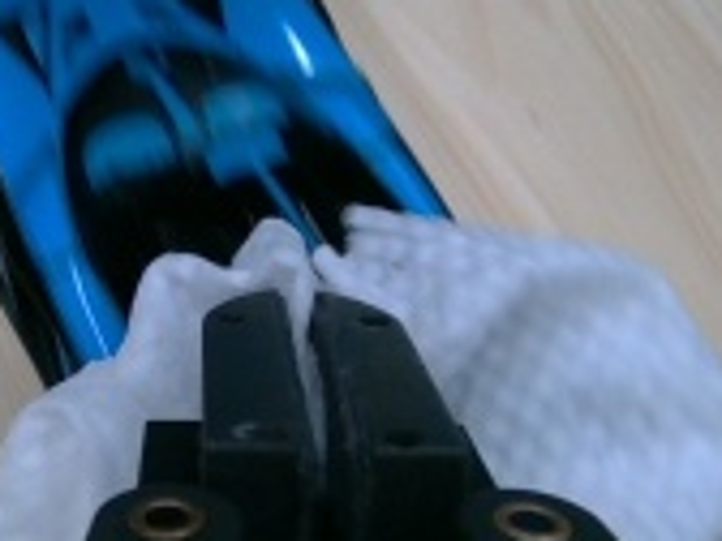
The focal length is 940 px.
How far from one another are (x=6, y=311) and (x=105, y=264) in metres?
0.02

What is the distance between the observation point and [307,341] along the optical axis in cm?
9.5

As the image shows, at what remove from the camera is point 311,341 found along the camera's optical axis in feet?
0.31

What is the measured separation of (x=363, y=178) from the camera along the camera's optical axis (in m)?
0.15

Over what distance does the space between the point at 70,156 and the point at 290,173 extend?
33 mm

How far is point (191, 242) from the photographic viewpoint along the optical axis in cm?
13.1

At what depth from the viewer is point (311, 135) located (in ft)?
0.49

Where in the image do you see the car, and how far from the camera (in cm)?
(152, 109), 14.0 cm

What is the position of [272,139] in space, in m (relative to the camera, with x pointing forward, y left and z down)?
(0.145, 0.014, -0.020)

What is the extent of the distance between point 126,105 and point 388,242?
4.9cm

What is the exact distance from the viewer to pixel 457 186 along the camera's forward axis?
0.18 m

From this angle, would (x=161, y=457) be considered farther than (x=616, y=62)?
No

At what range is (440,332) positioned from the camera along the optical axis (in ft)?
0.34

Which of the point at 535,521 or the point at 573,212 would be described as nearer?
the point at 535,521

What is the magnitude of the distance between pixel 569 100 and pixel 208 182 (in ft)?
0.30

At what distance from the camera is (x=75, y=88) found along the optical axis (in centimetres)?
13.9

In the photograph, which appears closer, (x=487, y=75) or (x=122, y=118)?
(x=122, y=118)

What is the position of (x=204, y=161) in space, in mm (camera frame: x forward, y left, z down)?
(139, 24, -16)

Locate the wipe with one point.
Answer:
(556, 388)
